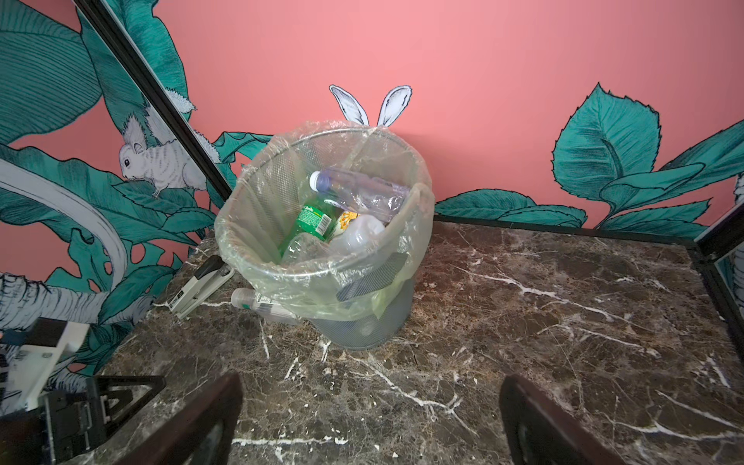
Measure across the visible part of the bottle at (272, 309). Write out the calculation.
Actual size: about 15.7 cm
Opposite edges: (232, 293), (300, 321)
Apparent size = sqrt((300 - 232)^2 + (321 - 293)^2) = 74 px
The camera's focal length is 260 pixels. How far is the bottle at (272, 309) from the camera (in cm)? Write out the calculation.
Distance = focal length * actual size / apparent size = 260 * 15.7 / 74 = 55.2 cm
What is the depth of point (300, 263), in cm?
26.6
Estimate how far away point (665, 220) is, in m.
0.517
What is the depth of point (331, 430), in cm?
41.8
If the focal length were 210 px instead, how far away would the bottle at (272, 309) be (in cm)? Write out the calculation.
Distance = focal length * actual size / apparent size = 210 * 15.7 / 74 = 44.6 cm
